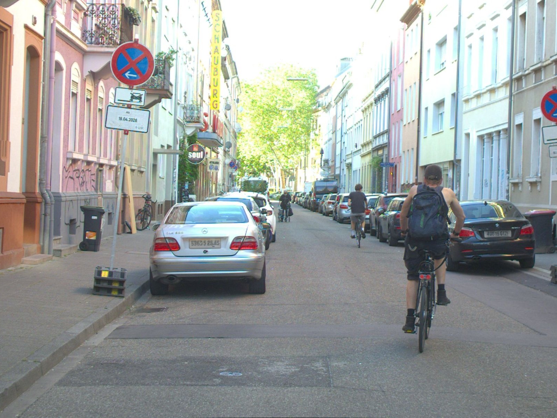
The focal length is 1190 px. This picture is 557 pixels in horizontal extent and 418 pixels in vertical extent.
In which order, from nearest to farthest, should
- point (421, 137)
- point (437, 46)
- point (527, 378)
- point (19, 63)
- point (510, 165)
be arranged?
point (527, 378), point (19, 63), point (510, 165), point (437, 46), point (421, 137)

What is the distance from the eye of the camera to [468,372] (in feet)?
33.5

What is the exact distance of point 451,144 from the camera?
2044 inches

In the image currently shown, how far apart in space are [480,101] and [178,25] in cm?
1262

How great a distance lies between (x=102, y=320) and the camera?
12.9m

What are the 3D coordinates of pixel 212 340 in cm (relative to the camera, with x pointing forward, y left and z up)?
(1234, 69, -135)

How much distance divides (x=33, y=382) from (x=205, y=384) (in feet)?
4.34

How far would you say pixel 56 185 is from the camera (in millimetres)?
22082

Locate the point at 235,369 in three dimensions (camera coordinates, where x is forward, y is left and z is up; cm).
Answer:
(1020, 37, -136)

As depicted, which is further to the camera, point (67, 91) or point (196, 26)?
point (196, 26)

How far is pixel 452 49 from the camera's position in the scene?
179 feet

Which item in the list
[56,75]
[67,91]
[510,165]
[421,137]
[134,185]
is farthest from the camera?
[421,137]

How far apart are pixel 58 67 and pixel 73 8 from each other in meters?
2.18

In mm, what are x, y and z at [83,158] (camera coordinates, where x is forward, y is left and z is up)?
(25005, 4085, 1047)

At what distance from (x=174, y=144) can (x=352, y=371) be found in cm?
3897

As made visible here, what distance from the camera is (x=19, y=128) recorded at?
1909 cm

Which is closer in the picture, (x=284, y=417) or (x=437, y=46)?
(x=284, y=417)

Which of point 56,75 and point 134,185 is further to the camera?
point 134,185

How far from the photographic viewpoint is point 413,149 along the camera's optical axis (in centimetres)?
6639

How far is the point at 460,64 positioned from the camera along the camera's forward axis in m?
50.3

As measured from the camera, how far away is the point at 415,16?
65690 millimetres

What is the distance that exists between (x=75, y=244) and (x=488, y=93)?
24.2 meters

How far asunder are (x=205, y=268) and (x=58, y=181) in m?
6.23
